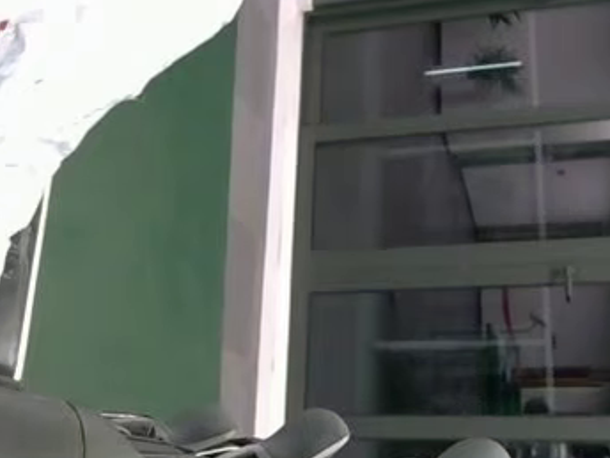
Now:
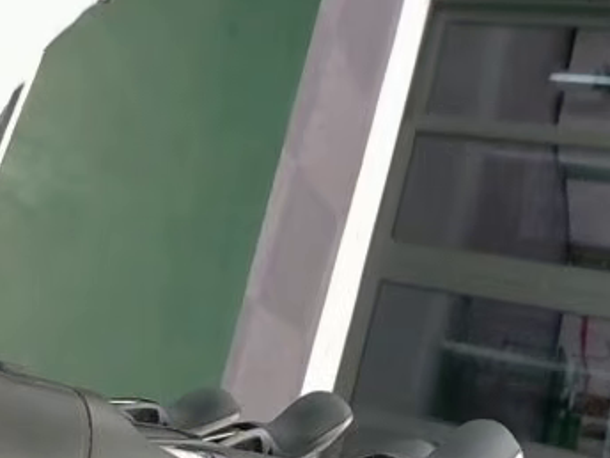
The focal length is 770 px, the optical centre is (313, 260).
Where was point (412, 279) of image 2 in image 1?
[337, 285]
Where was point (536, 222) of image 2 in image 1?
[441, 212]
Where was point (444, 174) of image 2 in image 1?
[348, 180]
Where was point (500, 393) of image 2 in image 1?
[440, 383]
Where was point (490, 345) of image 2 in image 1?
[424, 333]
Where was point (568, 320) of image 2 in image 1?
[488, 298]
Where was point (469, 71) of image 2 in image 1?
[352, 79]
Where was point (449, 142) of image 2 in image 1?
[346, 148]
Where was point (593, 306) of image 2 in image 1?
[510, 277]
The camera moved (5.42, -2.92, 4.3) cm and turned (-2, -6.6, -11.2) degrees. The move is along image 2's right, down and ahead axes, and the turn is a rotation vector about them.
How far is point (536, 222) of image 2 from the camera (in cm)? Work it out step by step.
Same point in image 1: (441, 212)
Lens distortion: small
Corrected for the turn = (441, 212) rotated by (2, 6.6, 11.2) degrees = (544, 219)
Shift in x = 544 - 536 = 8 px, too small to triangulate
Estimated depth ≈ 295.1 cm
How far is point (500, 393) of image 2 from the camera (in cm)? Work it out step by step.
Same point in image 1: (440, 383)
Lens distortion: small
Corrected for the turn = (440, 383) rotated by (2, 6.6, 11.2) degrees = (507, 390)
Shift in x = 507 - 500 = 7 px, too small to triangulate
Estimated depth ≈ 282.9 cm
